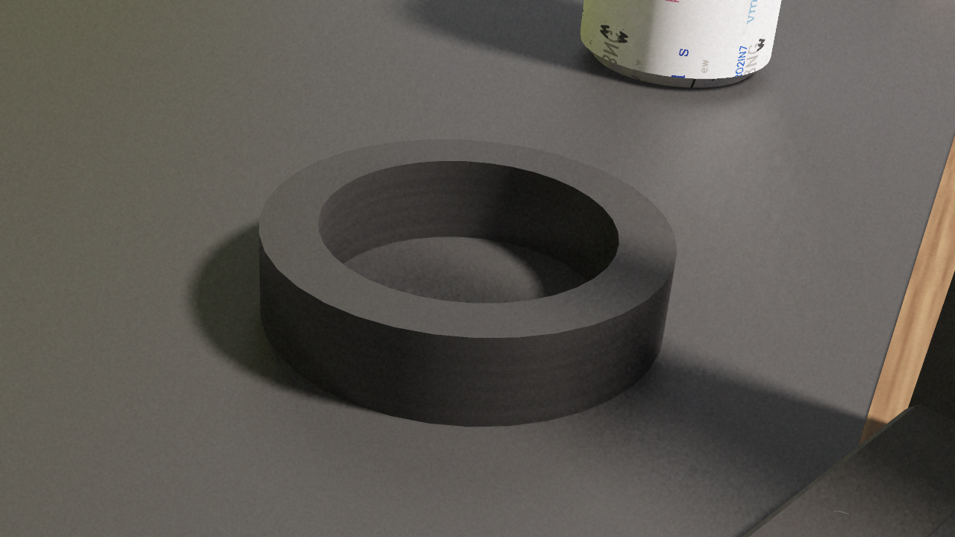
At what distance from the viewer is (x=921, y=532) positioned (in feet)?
0.832

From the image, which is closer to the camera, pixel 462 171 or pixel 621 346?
pixel 621 346

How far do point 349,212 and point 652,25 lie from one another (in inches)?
6.84

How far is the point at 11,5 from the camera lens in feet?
1.694

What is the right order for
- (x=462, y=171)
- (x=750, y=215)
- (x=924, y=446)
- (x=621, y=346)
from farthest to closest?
(x=750, y=215) > (x=462, y=171) > (x=621, y=346) > (x=924, y=446)

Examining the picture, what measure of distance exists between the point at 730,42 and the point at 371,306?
0.777 feet

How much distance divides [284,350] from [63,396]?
51 millimetres

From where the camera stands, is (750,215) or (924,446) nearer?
(924,446)

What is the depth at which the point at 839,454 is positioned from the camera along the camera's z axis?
295mm

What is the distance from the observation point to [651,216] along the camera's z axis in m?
0.339

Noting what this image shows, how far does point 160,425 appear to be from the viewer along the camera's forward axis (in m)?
0.287

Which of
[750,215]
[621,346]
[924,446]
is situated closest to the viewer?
[924,446]

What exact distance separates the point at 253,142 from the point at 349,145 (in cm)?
3.1

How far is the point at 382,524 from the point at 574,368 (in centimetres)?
5.9

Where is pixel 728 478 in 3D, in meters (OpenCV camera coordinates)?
(0.055, 0.046, 0.284)

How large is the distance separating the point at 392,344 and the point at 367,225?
0.255 feet

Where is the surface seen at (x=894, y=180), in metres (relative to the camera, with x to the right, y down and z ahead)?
(0.137, -0.029, 0.427)

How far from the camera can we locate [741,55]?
0.481m

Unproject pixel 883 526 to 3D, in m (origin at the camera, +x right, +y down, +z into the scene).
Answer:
(0.080, 0.051, 0.254)

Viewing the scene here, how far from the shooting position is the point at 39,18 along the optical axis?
1.660 ft

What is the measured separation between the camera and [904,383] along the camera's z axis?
1.053 feet

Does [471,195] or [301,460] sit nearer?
[301,460]

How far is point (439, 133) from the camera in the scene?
0.436 m
